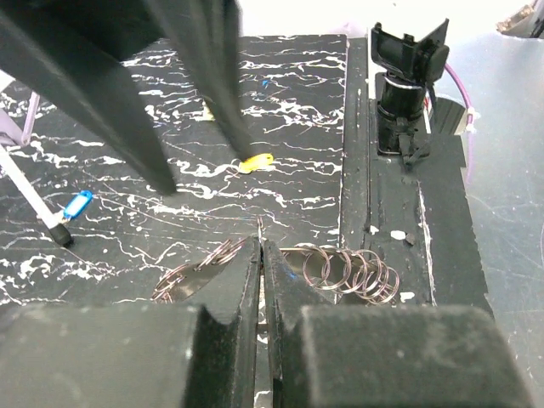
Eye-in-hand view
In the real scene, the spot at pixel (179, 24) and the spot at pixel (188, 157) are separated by 40 cm, point to point.
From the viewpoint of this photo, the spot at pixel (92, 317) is 3 cm away.
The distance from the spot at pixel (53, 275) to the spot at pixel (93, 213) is 10 cm.
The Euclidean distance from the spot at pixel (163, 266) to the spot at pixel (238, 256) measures 31 cm.
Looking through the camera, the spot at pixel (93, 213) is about 46 cm away.
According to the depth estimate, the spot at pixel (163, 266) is 40 cm from the camera.
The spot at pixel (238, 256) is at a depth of 12 cm.
